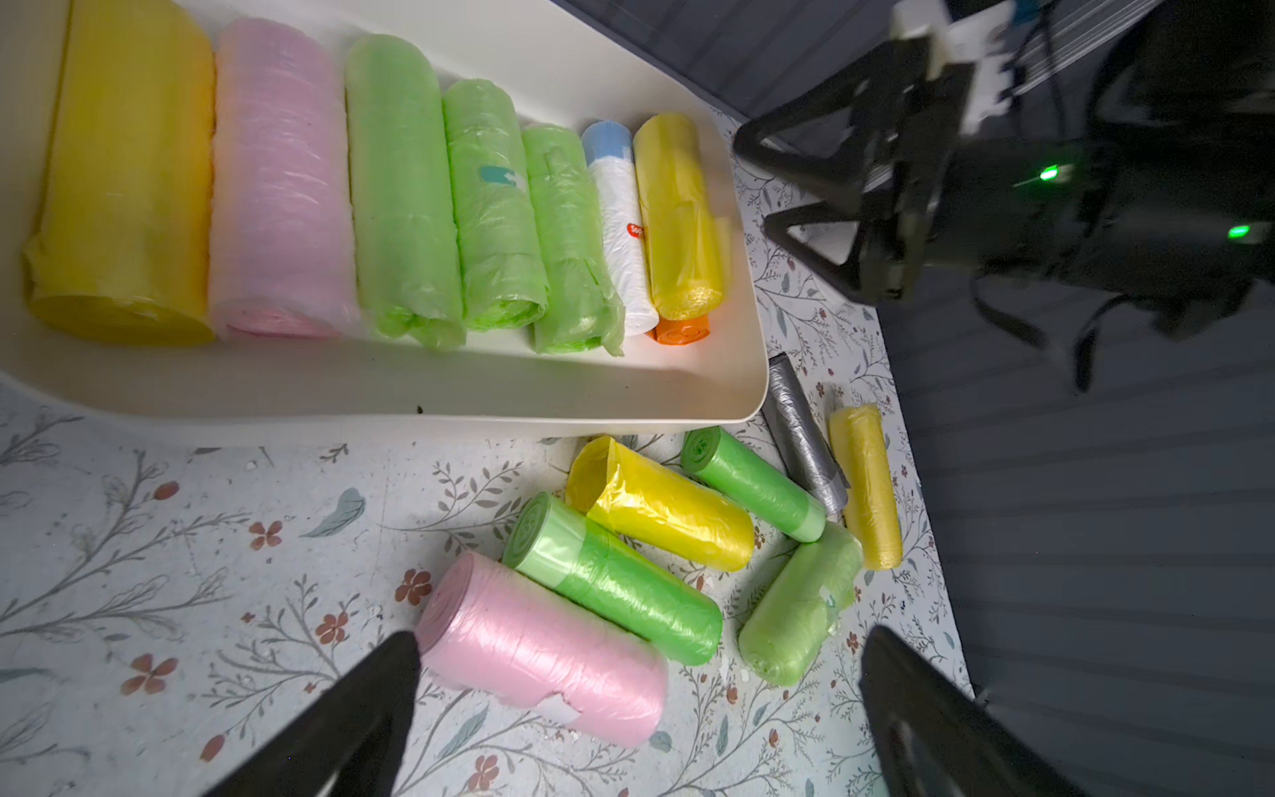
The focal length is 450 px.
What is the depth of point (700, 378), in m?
0.37
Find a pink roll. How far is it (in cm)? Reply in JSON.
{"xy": [507, 637], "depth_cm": 20.7}
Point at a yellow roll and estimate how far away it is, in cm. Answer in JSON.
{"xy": [621, 488], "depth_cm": 26.5}
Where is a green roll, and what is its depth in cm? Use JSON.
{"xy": [560, 549], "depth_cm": 24.1}
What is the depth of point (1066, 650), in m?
0.53
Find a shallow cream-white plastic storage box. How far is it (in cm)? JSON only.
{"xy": [223, 394], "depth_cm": 19.6}
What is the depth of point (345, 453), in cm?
22.4
